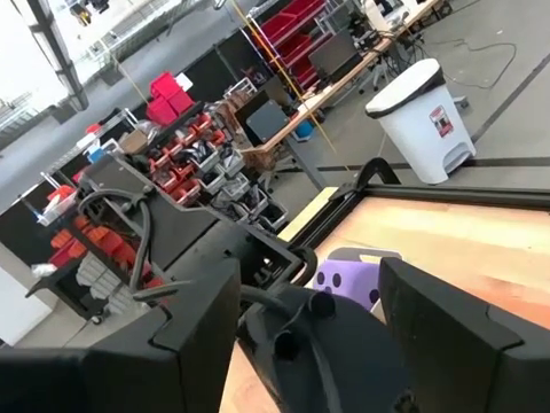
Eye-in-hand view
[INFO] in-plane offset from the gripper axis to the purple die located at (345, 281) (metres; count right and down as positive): [0.074, 0.174]
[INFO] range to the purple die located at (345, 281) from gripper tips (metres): 0.335
